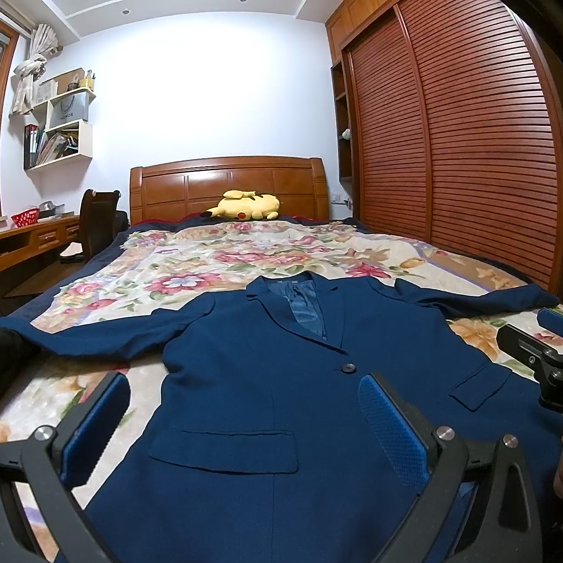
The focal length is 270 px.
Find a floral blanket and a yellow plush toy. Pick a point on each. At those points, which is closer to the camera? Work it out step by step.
Floral blanket: pixel (212, 262), depth ≈ 93.2 cm
Yellow plush toy: pixel (244, 206), depth ≈ 166.5 cm
Comparison: 93.2 < 166.5
Closer: floral blanket
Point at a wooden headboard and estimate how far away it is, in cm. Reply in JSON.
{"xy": [225, 182], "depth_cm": 182.2}
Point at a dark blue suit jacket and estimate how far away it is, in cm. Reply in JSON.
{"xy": [261, 391], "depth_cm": 28.9}
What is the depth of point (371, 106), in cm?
124.9
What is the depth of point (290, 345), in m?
0.39
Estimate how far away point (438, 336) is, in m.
0.35
